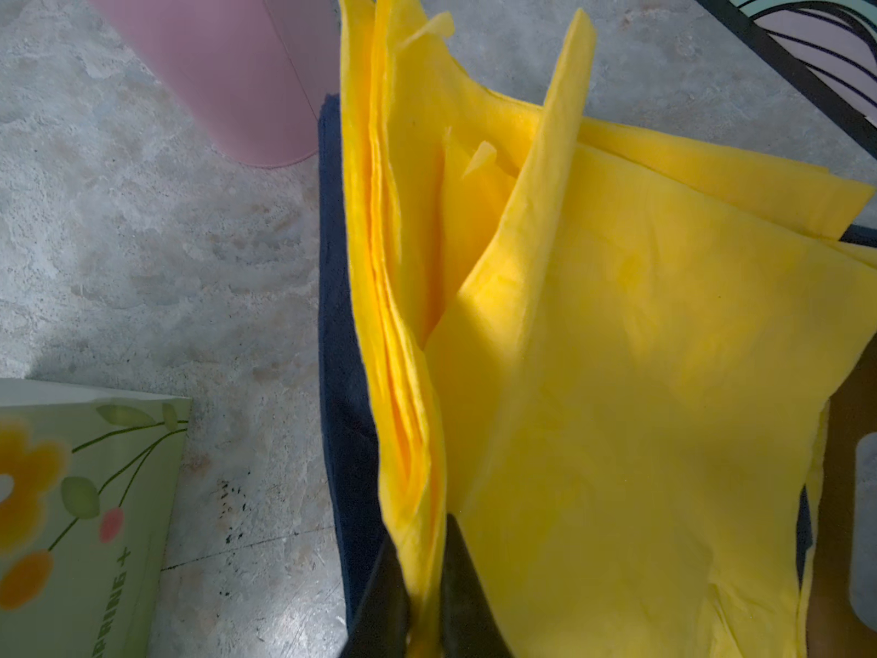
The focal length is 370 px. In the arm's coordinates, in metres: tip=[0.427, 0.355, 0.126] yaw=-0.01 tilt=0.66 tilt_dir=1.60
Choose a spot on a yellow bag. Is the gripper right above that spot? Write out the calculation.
Yellow bag: pixel (619, 309)
Going straight down, the gripper lands at: (416, 535)
Gap right in the picture ≈ 0.095 m
Gap up in the picture ≈ 0.072 m
Picture right, in the arm's axes = (cos(yaw), sin(yaw)) = (cos(-0.01), sin(-0.01)) = (1.000, -0.010)
Picture up, in the arm's axes = (-sin(yaw), cos(yaw)) = (0.010, 1.000)
Move = gap right × picture right + gap up × picture up = 0.095 × (1.000, -0.010) + 0.072 × (0.010, 1.000) = (0.096, 0.071) m
New position = tip + move = (0.427, 0.355) + (0.096, 0.071) = (0.523, 0.426) m
Distance to move = √(0.096² + 0.071²) = 0.119 m
Lined up (within 0.02 m)? 0.119 ≥ 0.02, so no
